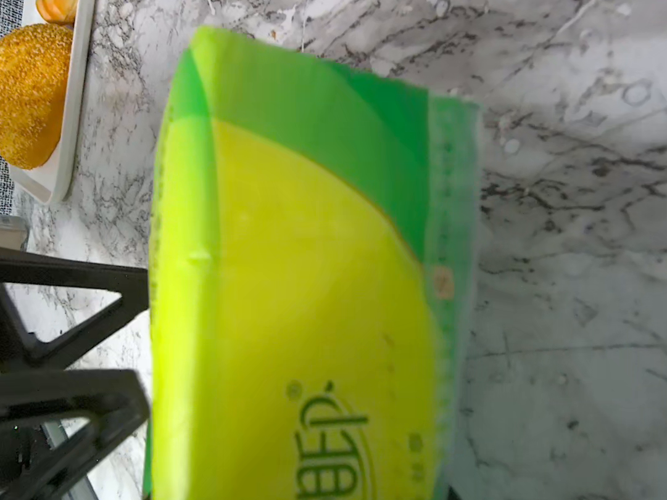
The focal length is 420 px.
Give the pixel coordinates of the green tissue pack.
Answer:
(300,290)

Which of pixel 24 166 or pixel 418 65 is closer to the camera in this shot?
pixel 418 65

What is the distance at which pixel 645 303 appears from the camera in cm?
10.4

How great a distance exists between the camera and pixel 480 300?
0.422 feet

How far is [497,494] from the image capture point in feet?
0.40

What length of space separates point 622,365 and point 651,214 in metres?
0.03

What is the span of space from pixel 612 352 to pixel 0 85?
47.7cm

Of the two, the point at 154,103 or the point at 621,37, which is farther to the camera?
the point at 154,103

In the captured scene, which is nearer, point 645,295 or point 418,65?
point 645,295

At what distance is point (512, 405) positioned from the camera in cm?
12.1

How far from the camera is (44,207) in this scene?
44.1 centimetres

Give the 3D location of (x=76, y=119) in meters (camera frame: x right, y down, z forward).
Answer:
(-0.241, -0.114, 0.372)

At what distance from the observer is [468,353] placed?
0.13 m

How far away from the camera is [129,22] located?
319mm

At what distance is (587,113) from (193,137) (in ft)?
0.34

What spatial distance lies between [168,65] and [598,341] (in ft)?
0.91

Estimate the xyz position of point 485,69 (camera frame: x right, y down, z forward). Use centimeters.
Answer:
(4.6, -5.1, 13.3)

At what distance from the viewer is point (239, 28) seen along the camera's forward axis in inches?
8.69
